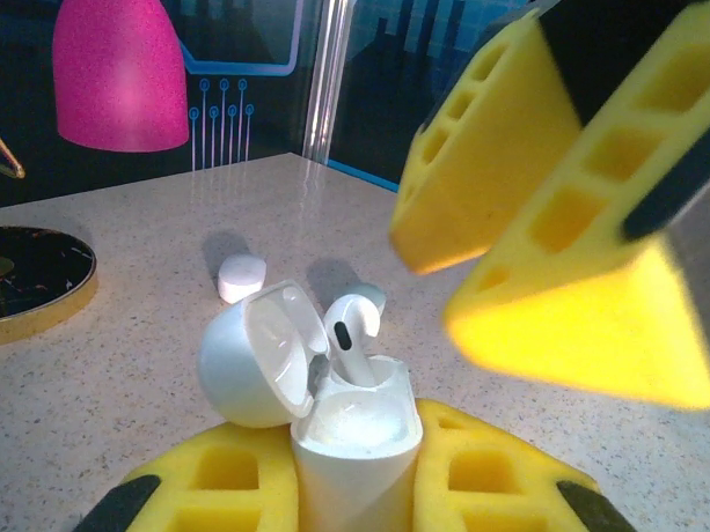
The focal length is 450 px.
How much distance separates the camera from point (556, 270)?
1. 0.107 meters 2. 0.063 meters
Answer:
2
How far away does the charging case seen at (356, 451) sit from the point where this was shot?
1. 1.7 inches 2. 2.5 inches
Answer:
2
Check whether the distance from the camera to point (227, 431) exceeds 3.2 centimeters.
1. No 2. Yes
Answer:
2
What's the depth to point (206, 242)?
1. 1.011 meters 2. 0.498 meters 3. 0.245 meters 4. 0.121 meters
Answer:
2
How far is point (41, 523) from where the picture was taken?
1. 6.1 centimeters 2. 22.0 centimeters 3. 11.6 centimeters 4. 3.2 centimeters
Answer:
2
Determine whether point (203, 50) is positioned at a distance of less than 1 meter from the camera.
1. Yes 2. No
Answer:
1
